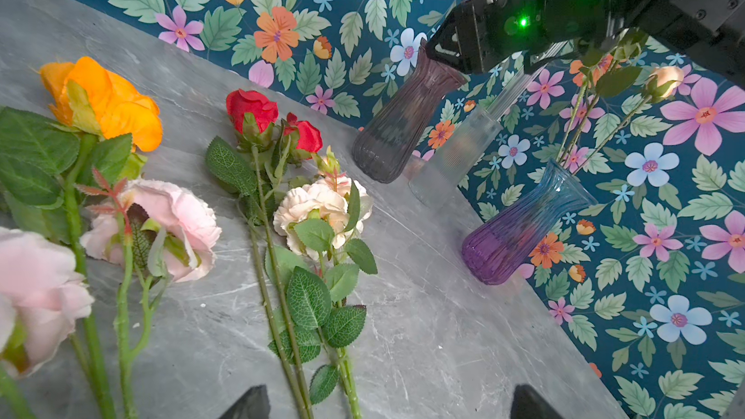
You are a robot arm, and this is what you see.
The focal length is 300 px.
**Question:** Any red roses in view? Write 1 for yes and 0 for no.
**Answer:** 1

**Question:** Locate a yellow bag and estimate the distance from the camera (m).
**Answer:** not visible

